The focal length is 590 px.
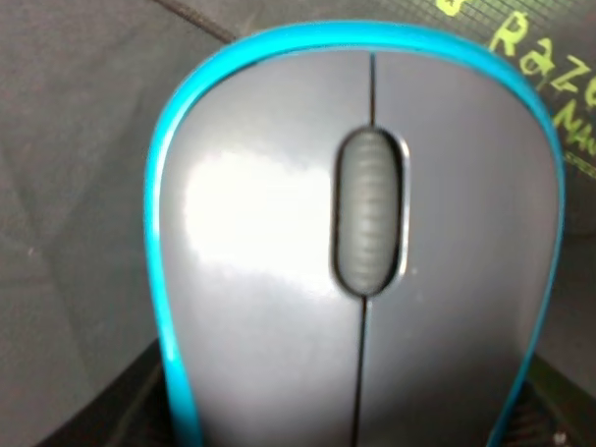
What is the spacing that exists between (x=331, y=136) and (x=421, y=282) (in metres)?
0.023

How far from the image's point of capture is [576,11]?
0.780 ft

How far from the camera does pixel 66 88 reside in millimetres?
238

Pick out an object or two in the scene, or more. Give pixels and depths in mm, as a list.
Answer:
- mouse [356,264]: 78 mm

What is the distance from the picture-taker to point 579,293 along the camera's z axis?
0.889ft

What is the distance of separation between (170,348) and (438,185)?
0.045 meters

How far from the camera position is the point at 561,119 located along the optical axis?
0.814ft

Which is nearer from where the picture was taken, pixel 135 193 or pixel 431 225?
pixel 431 225

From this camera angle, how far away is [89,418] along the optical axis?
0.294 ft

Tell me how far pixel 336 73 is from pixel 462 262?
3.0 centimetres

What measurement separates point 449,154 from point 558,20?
0.195m

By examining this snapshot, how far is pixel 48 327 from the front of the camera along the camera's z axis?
26.2 centimetres

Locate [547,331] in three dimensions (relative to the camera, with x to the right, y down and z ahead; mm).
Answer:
(115, 50, 275)

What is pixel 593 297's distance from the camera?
27.2cm

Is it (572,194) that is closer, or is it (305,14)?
(305,14)

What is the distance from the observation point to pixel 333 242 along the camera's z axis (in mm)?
78

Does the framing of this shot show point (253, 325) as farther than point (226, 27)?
No

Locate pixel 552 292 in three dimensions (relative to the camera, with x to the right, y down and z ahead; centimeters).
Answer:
(11.5, 3.1, 27.0)
